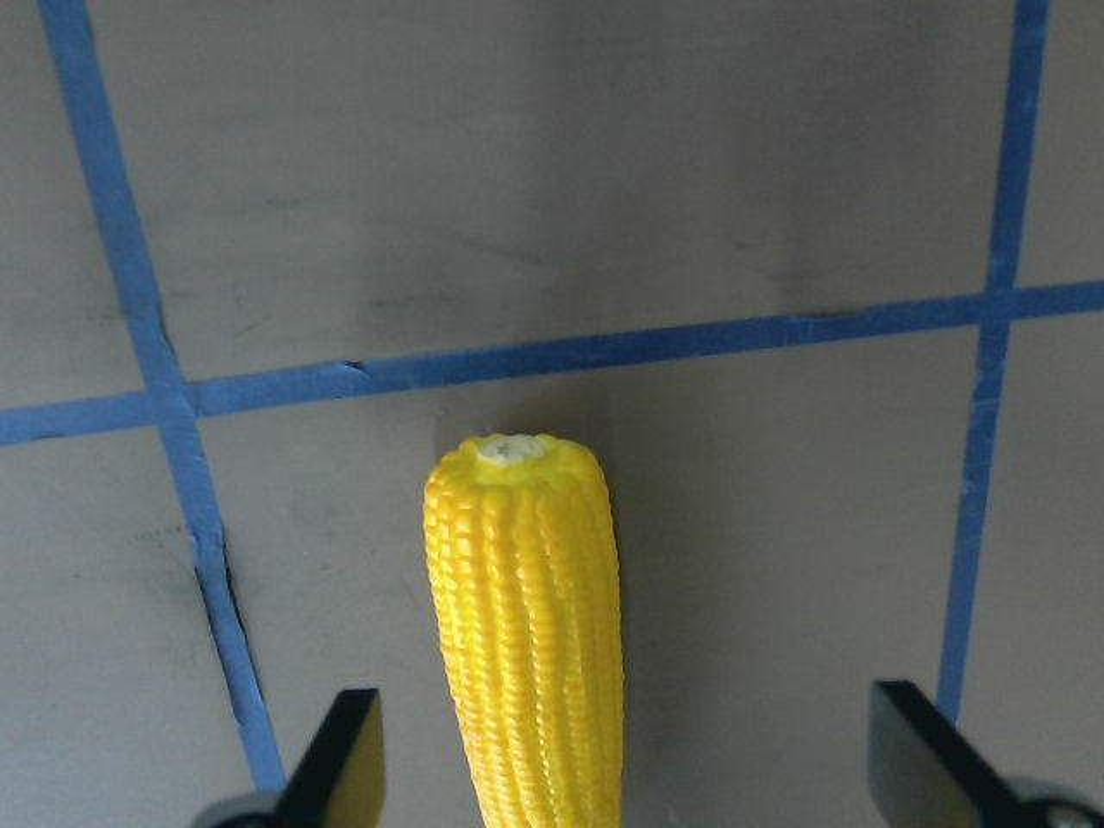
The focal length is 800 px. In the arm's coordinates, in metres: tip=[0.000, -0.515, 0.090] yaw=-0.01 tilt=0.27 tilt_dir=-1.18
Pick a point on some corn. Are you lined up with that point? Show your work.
Corn: pixel (520, 525)
Spot straight below the gripper: (584, 575)
Error right in the image ≈ -0.016 m
Error up in the image ≈ 0.016 m
Image right, in the arm's axes = (cos(yaw), sin(yaw)) = (cos(-0.01), sin(-0.01)) = (1.000, -0.010)
Image up, in the arm's axes = (-sin(yaw), cos(yaw)) = (0.010, 1.000)
Move = error right × image right + error up × image up = -0.016 × (1.000, -0.010) + 0.016 × (0.010, 1.000) = (-0.016, 0.016) m
New position = tip + move = (0.000, -0.515) + (-0.016, 0.016) = (-0.016, -0.499) m
Distance to move = √((-0.016)² + 0.016²) = 0.023 m
Lined up (within 0.02 m)? 0.023 ≥ 0.02, so no
